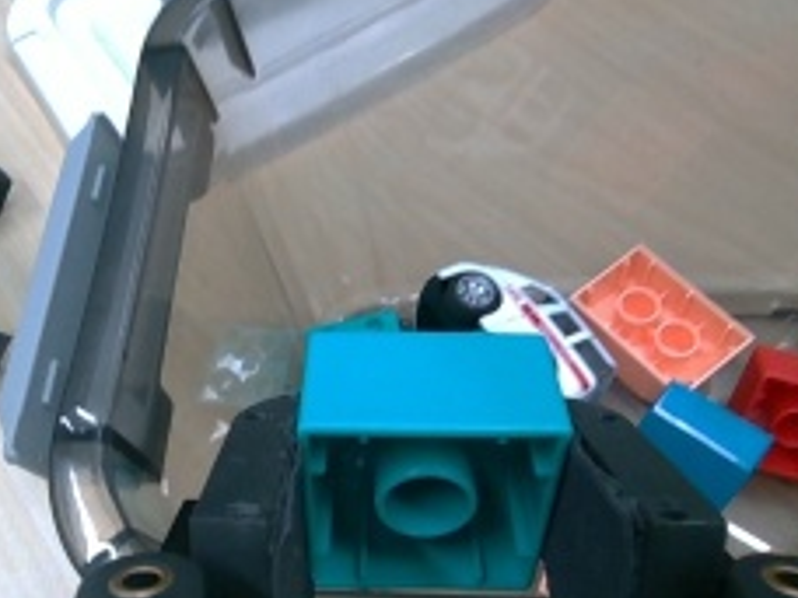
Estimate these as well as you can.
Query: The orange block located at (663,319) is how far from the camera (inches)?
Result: Maybe 9.6 in.
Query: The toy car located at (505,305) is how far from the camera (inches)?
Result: Maybe 8.9 in.
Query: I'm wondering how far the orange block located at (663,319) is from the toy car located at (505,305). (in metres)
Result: 0.056 m or so.
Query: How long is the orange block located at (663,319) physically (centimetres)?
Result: It's about 4.9 cm long.
